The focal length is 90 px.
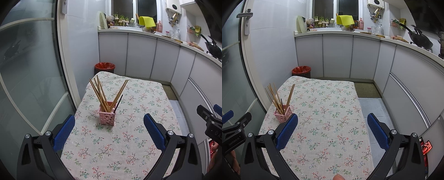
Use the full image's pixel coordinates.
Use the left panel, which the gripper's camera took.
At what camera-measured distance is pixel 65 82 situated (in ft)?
1.205

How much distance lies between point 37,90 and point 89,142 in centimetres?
29.7

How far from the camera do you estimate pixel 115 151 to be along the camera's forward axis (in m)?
0.292

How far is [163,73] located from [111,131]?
121.2cm

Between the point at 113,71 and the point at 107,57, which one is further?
the point at 107,57

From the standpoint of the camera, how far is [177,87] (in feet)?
3.116

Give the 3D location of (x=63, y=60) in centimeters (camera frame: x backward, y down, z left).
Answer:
(-31.1, -13.5, 19.9)

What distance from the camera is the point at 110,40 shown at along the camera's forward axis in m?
0.996

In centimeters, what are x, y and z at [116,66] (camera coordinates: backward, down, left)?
(-122.4, -36.4, -10.5)

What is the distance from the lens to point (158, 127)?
76 mm

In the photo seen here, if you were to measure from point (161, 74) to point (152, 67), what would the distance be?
194 mm

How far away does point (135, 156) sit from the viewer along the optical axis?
26.6 centimetres

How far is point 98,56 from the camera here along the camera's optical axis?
3.687ft

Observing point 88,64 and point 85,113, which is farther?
point 88,64

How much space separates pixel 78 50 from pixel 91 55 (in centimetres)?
28.7

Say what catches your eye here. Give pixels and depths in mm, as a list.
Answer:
- floral tablecloth [125, 138]: 340 mm

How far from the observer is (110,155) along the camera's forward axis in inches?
10.90

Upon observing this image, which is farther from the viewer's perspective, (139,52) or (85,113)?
(139,52)
